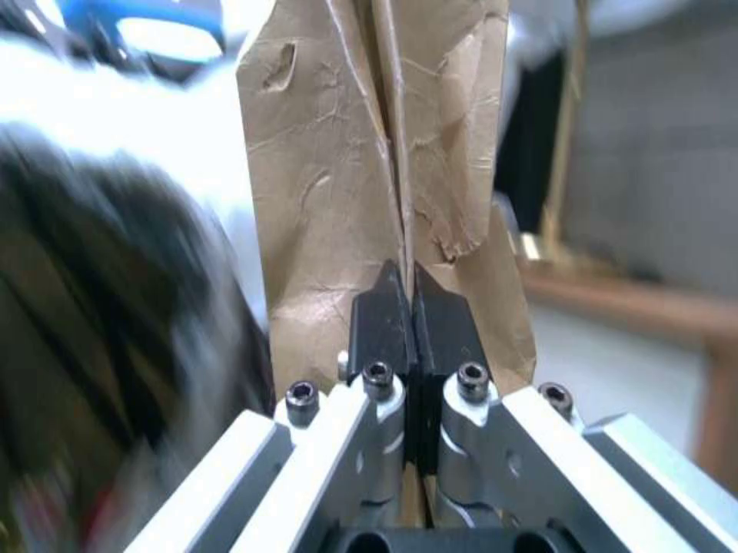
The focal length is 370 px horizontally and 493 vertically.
depth of pixel <540, 142>:
79.3 centimeters
greater camera distance (pixel <284, 164>, pixel <538, 300>):
Pixel <538, 300>
nearest pick (pixel <420, 206>, pixel <642, 233>):
Pixel <420, 206>
